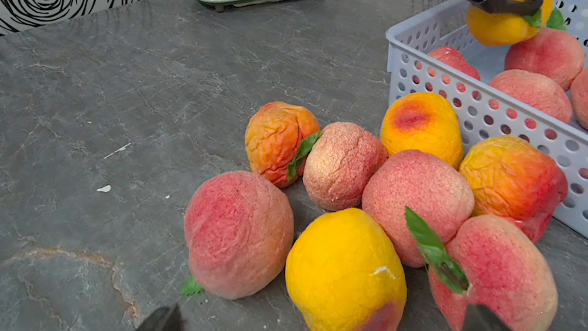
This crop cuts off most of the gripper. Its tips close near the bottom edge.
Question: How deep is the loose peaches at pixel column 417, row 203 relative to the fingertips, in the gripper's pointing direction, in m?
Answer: 0.117 meters in the pointing direction.

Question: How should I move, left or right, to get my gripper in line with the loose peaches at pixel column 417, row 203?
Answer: Right, as far as I can tell.

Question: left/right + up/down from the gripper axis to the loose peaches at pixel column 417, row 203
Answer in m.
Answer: It's 0.057 meters right and 0.060 meters down in the gripper's frame.

